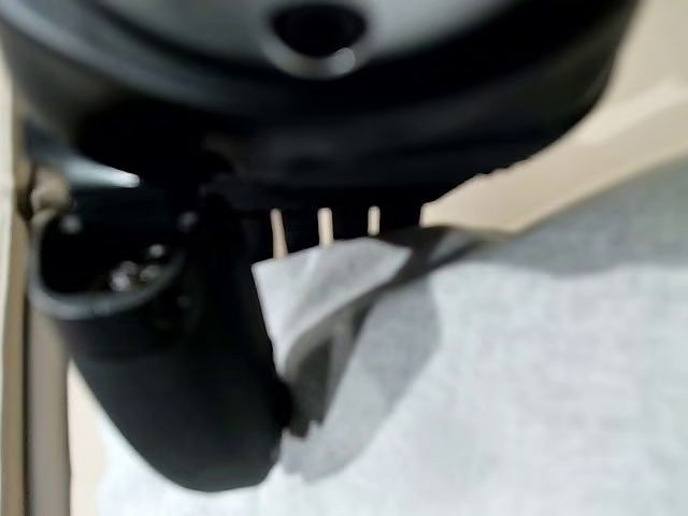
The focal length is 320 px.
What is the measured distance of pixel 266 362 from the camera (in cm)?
9.0

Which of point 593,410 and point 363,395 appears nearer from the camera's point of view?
point 593,410

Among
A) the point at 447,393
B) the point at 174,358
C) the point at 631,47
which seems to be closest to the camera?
the point at 174,358

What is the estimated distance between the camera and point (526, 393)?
83 mm

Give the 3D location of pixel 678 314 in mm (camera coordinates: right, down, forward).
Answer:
(77, 10, 74)

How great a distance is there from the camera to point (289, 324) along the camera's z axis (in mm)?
123

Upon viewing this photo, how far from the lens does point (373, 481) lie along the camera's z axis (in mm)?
91

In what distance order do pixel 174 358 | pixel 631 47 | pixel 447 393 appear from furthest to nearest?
1. pixel 631 47
2. pixel 447 393
3. pixel 174 358

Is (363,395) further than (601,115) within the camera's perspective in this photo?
No

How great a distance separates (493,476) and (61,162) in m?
0.114

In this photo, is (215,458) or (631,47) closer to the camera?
(215,458)

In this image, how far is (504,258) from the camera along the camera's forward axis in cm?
9.3

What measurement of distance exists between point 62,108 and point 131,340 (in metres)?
0.041

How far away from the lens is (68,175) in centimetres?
5.8

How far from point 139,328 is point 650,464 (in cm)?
10.4

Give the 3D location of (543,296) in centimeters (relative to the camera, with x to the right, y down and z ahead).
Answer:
(5.3, 0.7, 8.7)

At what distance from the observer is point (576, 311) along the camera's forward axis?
0.275 feet

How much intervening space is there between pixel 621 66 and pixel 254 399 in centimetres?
23.1

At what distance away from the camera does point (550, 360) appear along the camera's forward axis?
0.274ft

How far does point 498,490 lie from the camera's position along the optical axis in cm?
7.9

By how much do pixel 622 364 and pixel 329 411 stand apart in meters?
0.076

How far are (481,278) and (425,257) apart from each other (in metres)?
0.019

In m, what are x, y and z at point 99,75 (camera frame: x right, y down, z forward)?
(-0.033, -0.026, 0.044)
